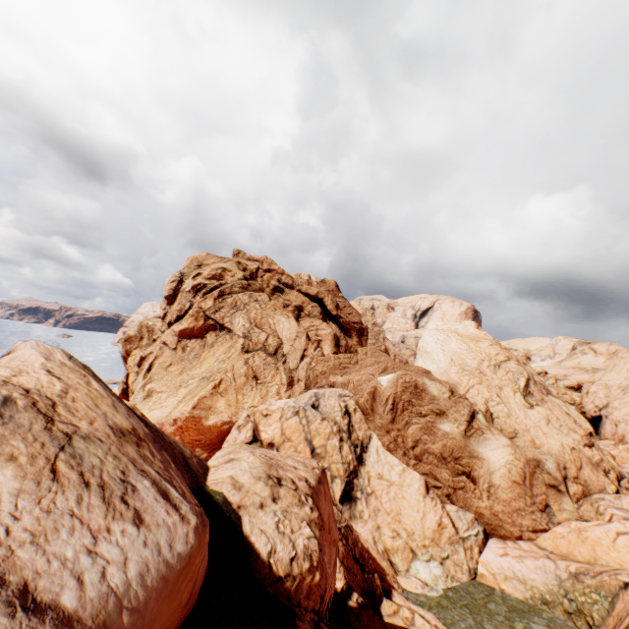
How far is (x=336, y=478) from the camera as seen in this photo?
82.9 ft

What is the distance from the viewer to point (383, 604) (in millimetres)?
16797

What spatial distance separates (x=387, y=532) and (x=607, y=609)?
12104 mm

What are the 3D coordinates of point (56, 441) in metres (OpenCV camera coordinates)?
(-3.02, 1.49, 3.69)

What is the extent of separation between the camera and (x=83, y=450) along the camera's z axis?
3770 mm

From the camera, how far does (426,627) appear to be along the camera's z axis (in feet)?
52.6

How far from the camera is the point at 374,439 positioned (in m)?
28.3

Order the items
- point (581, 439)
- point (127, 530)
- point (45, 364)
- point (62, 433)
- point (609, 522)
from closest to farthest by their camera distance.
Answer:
point (127, 530) → point (62, 433) → point (45, 364) → point (609, 522) → point (581, 439)

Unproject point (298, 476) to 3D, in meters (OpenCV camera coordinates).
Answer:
(-0.46, 4.60, 8.95)

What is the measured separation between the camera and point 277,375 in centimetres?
3634

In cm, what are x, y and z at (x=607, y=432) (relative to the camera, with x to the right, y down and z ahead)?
(4859, 1962, 5209)

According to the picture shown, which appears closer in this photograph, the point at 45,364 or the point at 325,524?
the point at 45,364

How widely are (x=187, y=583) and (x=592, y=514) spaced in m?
33.5

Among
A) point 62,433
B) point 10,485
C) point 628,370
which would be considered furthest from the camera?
point 628,370

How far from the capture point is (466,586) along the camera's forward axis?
68.4ft

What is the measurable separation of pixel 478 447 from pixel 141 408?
32743 millimetres

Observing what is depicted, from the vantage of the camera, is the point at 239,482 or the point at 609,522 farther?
the point at 609,522

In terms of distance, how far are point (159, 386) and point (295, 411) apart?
53.2 feet

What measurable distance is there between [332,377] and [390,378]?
699cm

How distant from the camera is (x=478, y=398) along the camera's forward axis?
33.5 meters

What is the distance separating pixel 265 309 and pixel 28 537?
3839cm

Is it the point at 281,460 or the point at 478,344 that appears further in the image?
the point at 478,344

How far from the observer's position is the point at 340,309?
50.9 meters
